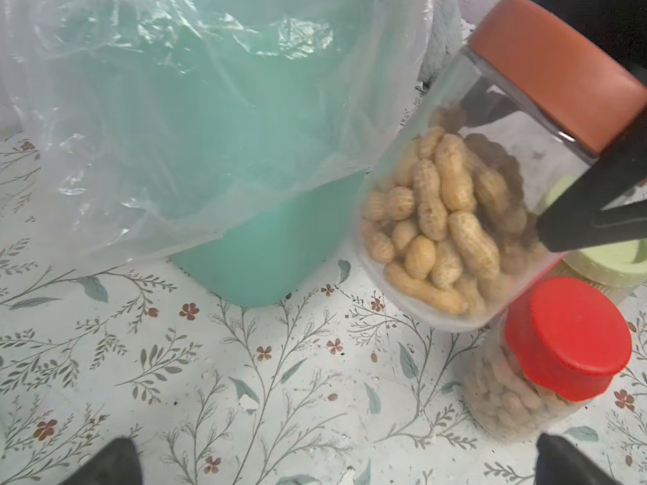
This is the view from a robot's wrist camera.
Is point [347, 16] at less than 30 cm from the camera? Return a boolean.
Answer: True
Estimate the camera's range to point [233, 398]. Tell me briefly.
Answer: Roughly 34.1 cm from the viewpoint.
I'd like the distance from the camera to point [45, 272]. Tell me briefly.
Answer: It's about 40.2 cm away.
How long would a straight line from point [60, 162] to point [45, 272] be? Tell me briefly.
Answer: Best guess: 24.6 cm.
